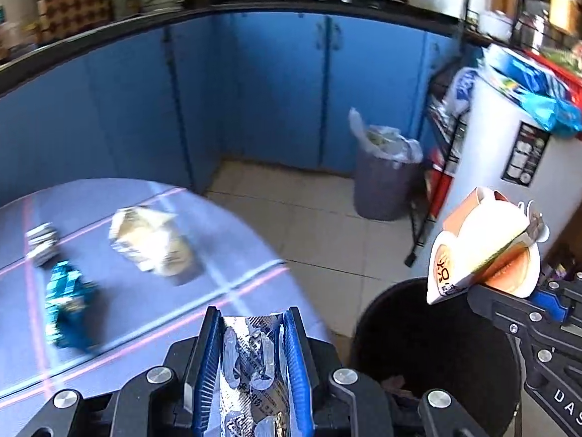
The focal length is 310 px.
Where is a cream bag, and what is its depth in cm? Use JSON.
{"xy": [153, 244], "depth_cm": 26.3}
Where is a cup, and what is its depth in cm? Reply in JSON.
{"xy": [482, 249], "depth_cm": 11.3}
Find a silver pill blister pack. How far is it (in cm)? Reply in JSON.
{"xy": [254, 404], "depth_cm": 9.8}
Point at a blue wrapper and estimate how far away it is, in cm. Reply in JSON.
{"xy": [67, 303], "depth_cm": 21.4}
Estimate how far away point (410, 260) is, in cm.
99.0
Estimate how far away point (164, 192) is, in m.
0.347
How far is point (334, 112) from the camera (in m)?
1.157
